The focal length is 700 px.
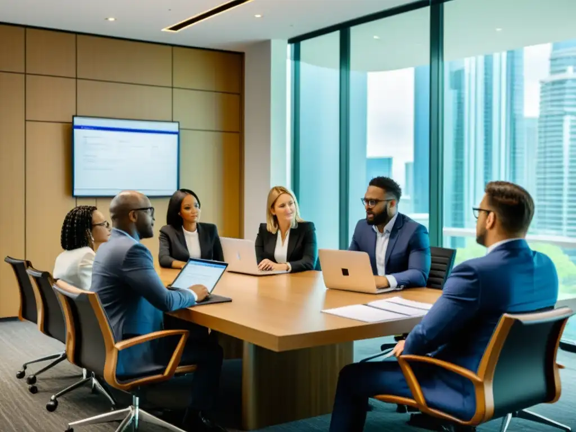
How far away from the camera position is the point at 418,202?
724cm

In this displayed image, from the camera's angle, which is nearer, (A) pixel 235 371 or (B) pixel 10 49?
(A) pixel 235 371

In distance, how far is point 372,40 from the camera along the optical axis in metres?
7.79

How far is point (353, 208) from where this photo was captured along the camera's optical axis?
816 centimetres

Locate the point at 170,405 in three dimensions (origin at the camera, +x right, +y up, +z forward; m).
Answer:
(-0.76, -1.23, 4.52)

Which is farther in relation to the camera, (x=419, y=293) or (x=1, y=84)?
(x=1, y=84)

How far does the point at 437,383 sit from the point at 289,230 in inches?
118

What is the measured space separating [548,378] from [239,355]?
2.98 m

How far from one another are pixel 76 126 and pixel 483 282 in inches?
251

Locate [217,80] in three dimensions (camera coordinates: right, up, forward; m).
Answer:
(-0.94, 1.80, 9.30)

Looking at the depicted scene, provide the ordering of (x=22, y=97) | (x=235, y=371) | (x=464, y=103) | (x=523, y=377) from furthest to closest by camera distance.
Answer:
(x=22, y=97) > (x=464, y=103) > (x=235, y=371) > (x=523, y=377)

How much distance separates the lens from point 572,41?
5.95m

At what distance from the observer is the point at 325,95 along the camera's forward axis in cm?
846

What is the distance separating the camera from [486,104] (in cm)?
650

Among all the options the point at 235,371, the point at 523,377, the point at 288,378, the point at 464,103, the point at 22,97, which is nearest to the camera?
the point at 523,377

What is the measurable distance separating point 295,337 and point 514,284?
959mm

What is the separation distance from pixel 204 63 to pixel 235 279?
16.1 ft

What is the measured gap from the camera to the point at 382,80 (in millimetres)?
7711

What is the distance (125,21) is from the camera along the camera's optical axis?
7668 mm

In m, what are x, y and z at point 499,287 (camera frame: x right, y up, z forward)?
(0.87, -0.29, 2.87)

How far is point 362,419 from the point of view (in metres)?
3.26

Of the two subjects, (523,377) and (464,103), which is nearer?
(523,377)

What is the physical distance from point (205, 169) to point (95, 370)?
580cm
